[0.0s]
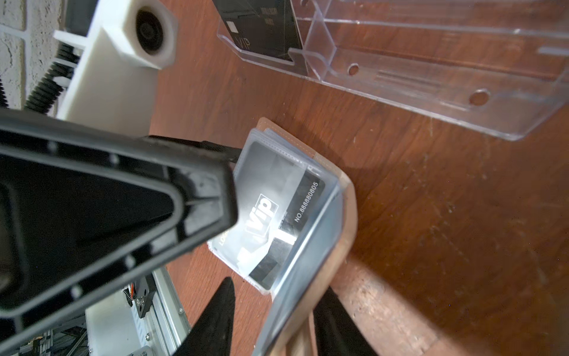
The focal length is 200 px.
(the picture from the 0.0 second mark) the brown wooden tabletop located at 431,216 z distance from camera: 9.7cm.
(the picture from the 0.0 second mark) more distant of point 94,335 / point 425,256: Point 94,335.
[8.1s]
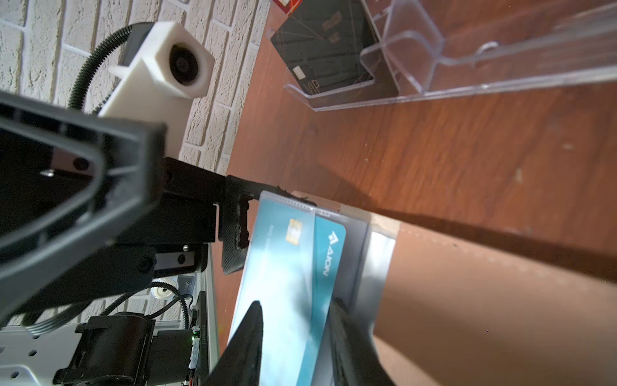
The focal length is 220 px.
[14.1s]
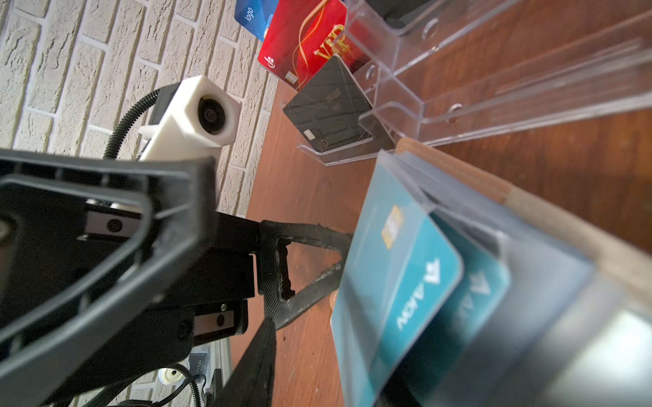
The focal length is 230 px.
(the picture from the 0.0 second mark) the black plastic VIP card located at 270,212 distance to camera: 12.4cm.
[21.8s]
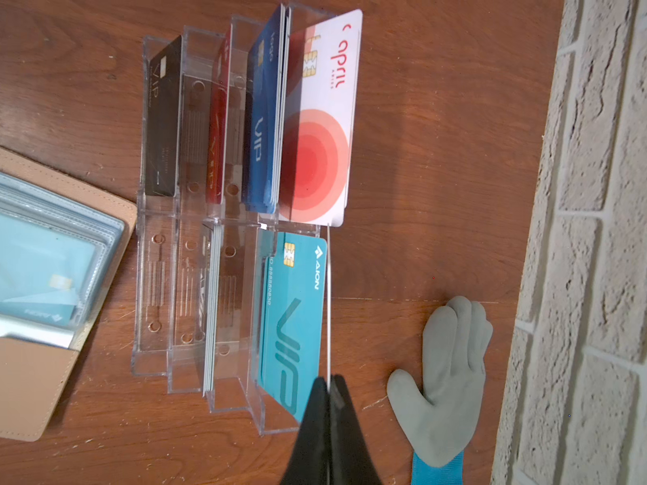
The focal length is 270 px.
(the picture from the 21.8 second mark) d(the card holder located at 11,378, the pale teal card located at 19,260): 7.6cm.
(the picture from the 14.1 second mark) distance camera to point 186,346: 10.2cm.
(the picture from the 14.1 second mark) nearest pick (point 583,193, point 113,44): Point 583,193.
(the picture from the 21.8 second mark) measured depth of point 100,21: 18.0cm.
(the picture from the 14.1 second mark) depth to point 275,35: 14.3cm.
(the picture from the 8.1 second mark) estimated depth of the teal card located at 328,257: 9.6cm.
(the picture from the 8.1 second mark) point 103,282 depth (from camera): 9.4cm.
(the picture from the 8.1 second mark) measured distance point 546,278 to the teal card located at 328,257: 6.4cm.
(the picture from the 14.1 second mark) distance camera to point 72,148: 46.0cm.
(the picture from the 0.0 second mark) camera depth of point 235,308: 19.2cm.
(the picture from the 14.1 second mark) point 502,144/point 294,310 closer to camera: Point 502,144.
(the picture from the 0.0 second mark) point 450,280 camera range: 9.2cm.
